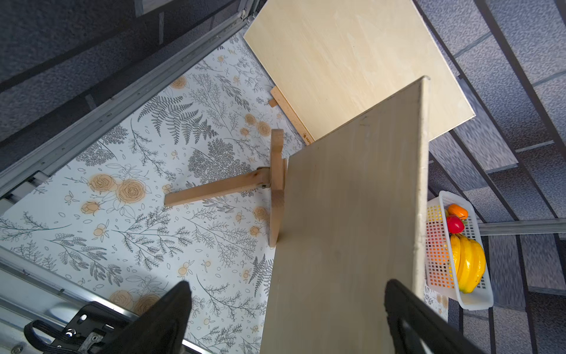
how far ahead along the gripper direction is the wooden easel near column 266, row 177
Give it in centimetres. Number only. 16.4
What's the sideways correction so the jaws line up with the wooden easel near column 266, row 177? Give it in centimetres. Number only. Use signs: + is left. 2.5
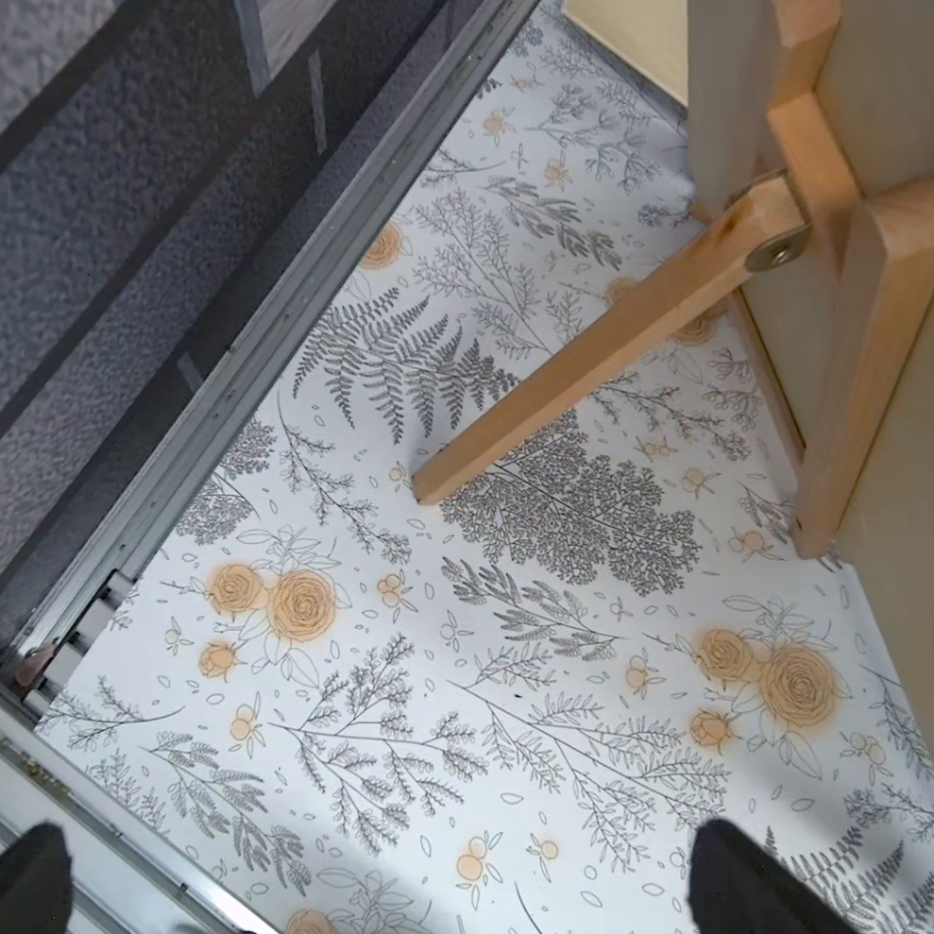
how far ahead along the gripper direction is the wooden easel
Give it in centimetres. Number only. 10.0
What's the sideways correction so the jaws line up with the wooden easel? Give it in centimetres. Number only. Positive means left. -12.3
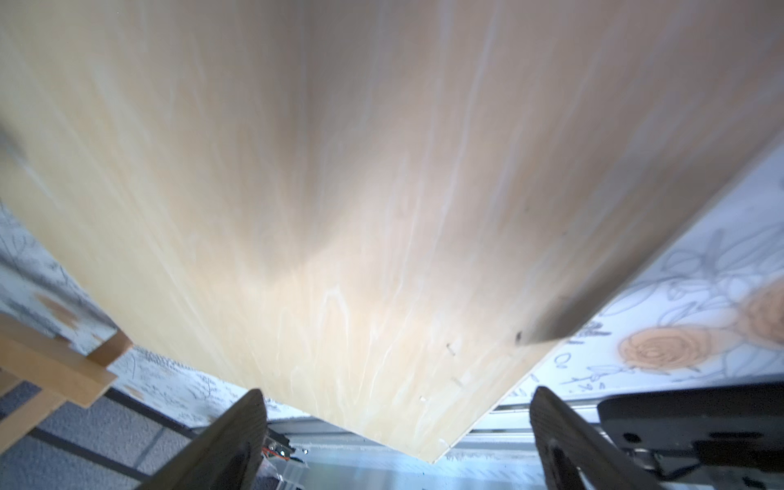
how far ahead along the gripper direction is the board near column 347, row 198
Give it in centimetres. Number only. 2.5
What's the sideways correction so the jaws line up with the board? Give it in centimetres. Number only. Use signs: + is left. 1.7
